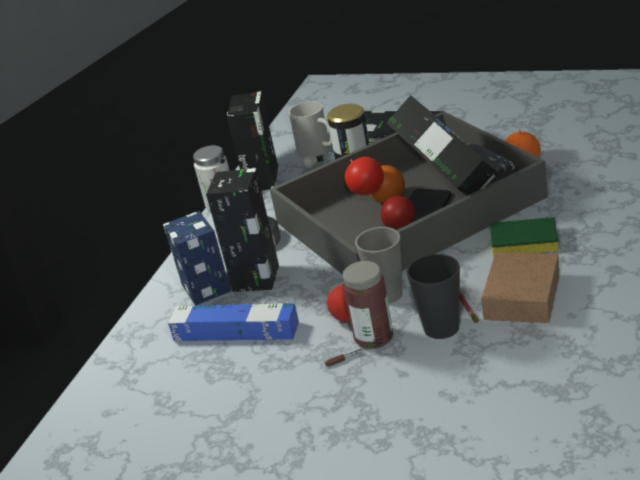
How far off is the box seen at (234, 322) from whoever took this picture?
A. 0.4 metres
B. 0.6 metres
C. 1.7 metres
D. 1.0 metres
C
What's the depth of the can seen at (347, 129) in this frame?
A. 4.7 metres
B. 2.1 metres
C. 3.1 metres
B
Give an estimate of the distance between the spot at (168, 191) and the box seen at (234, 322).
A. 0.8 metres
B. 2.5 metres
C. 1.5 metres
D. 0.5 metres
B
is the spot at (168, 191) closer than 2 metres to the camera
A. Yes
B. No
B
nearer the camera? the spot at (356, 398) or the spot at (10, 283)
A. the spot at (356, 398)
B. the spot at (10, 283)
A
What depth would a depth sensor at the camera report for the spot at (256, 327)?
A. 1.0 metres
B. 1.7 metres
B
